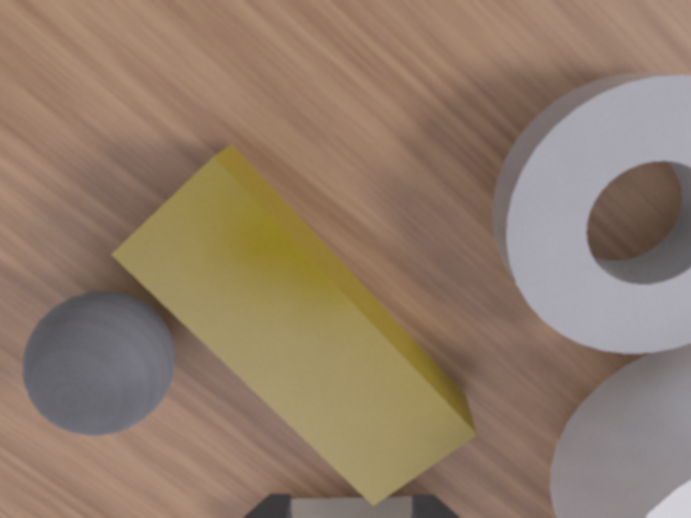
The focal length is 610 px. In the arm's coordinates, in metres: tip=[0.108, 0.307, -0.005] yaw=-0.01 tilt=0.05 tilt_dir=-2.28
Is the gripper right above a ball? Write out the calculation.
Ball: pixel (98, 363)
Spot straight below the gripper: (356, 384)
Offset right in the picture ≈ -0.064 m
Offset up in the picture ≈ 0.013 m
Picture right, in the arm's axes = (cos(yaw), sin(yaw)) = (cos(-0.01), sin(-0.01)) = (1.000, -0.010)
Picture up, in the arm's axes = (-sin(yaw), cos(yaw)) = (0.010, 1.000)
Move = offset right × picture right + offset up × picture up = -0.064 × (1.000, -0.010) + 0.013 × (0.010, 1.000) = (-0.064, 0.014) m
Goal = tip + move = (0.108, 0.307) + (-0.064, 0.014) = (0.044, 0.321) m
Distance to move = √((-0.064)² + 0.014²) = 0.066 m
Lined up (within 0.02 m)? 0.066 ≥ 0.02, so no
